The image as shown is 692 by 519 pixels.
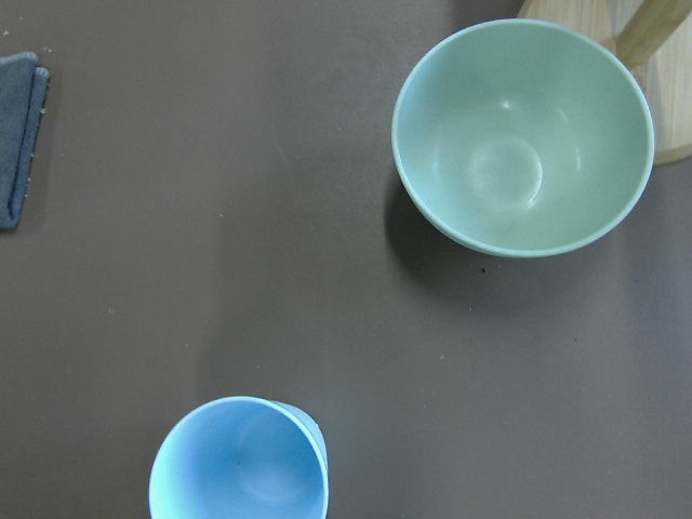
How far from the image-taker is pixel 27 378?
31.4cm

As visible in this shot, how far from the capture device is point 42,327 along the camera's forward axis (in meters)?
0.320

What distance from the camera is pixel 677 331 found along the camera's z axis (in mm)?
291

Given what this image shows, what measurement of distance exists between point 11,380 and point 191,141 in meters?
0.191

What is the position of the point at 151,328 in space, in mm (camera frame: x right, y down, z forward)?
(-123, 44, 315)

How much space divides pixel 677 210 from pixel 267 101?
0.271 metres

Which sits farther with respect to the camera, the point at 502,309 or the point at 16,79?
the point at 16,79

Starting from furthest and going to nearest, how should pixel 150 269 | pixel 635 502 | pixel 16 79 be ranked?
pixel 16 79 > pixel 150 269 > pixel 635 502

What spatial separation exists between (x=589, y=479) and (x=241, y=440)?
0.653ft

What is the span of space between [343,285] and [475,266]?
0.270 feet

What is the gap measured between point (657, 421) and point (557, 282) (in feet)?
0.308

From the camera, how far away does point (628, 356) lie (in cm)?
29.0

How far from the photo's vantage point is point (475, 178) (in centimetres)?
31.0

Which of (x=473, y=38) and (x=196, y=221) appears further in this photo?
(x=196, y=221)

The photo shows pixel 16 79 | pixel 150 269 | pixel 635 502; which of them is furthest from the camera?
pixel 16 79

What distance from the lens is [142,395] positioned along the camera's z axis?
0.307 m

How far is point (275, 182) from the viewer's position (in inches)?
12.94

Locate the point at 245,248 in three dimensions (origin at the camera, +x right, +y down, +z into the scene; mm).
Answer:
(-65, -6, 321)

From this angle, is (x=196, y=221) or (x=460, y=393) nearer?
(x=460, y=393)

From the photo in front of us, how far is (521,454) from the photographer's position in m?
0.284

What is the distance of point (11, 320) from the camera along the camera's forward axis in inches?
12.71

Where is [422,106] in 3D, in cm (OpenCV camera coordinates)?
(4.3, -8.7, 28.8)

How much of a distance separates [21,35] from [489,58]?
337mm
